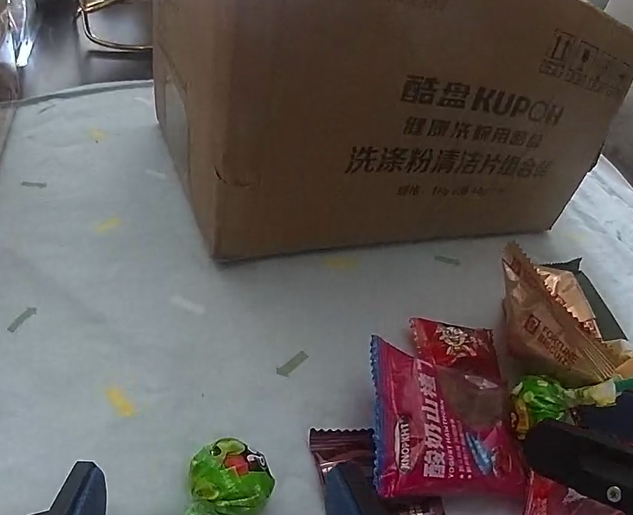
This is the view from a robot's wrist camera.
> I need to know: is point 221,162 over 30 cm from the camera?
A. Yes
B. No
B. No
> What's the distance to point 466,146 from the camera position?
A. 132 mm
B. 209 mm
B. 209 mm
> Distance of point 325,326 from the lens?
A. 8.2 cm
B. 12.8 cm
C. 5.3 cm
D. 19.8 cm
D. 19.8 cm
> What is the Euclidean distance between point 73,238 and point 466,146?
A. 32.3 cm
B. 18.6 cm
B. 18.6 cm
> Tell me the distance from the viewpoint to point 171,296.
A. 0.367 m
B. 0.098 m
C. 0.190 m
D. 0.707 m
C. 0.190 m
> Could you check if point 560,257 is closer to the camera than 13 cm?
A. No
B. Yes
A. No
